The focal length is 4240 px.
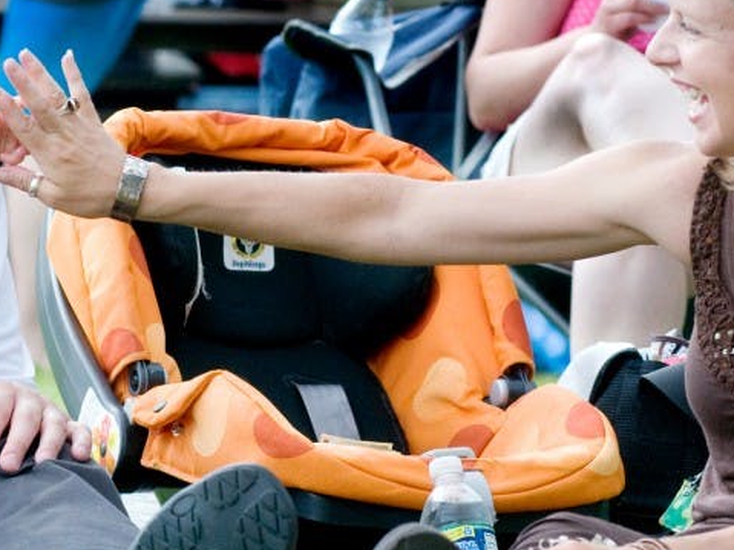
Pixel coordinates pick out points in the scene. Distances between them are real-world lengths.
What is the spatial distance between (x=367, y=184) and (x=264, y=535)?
1.47 m

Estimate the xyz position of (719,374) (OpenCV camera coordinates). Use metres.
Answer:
(0.52, 0.15, 6.30)

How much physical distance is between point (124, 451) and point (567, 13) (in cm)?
365

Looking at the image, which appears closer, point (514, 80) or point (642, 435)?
point (642, 435)

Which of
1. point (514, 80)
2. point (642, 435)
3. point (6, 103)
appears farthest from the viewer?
point (514, 80)

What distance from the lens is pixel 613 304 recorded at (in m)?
8.76

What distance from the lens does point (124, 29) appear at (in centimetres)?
1303

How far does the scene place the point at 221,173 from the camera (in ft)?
21.2

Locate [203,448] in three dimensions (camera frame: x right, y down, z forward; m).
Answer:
(-0.27, 0.28, 6.88)

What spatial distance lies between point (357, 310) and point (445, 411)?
0.37 metres

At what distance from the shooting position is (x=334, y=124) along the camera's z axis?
836 centimetres

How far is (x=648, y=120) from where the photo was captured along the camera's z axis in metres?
9.28

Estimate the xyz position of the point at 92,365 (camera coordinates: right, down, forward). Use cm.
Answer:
(-47, 16, 734)

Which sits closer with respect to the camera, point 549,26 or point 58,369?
point 58,369

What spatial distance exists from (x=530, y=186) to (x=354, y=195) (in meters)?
0.28

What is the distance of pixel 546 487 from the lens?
6.88m

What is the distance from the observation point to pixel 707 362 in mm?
6346

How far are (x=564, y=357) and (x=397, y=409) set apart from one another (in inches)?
131

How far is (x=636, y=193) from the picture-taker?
6.55m

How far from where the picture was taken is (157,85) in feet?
51.3

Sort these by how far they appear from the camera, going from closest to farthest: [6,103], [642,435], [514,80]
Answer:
[6,103] → [642,435] → [514,80]

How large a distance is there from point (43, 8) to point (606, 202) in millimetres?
6184

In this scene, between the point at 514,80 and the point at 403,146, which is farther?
the point at 514,80
